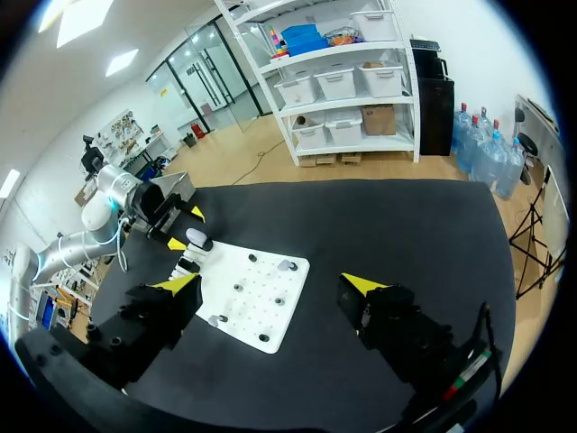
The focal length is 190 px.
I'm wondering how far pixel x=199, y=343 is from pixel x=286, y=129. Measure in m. I get 1.634 m.
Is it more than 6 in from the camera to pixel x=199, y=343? Yes
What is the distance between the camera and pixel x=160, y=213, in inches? Approximately 15.2 in.
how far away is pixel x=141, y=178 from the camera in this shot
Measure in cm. The camera is 315.6 cm from pixel x=141, y=178.
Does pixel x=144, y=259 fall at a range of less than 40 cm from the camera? No
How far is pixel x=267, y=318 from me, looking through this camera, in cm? Roughly 24.7 cm from the viewpoint.
